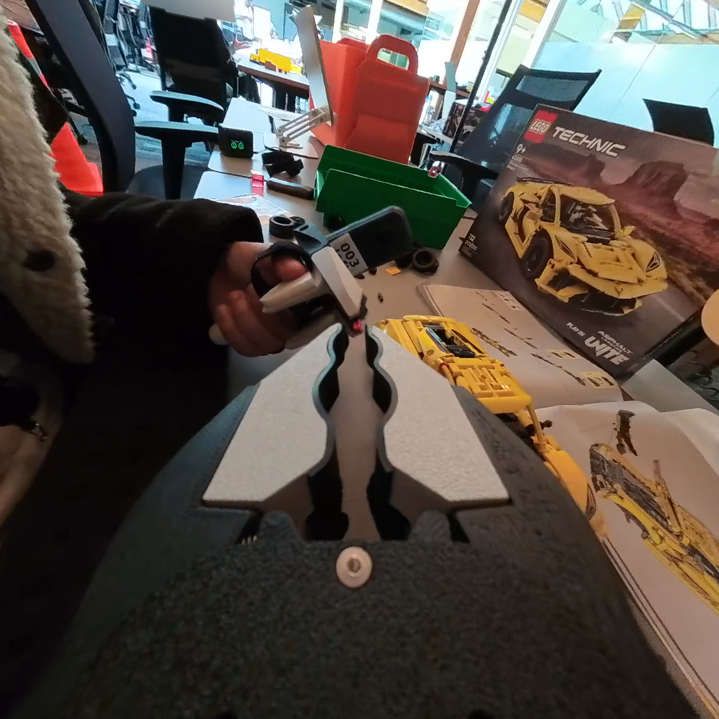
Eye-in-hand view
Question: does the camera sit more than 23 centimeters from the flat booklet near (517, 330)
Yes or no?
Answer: yes

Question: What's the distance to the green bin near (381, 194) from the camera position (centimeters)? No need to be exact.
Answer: 55

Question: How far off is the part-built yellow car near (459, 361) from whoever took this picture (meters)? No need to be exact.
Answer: 0.27

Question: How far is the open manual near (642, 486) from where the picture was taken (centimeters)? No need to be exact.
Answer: 30

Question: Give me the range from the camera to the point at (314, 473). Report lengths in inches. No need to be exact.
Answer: 3

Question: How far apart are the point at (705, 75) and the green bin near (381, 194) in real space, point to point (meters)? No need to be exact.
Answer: 4.67

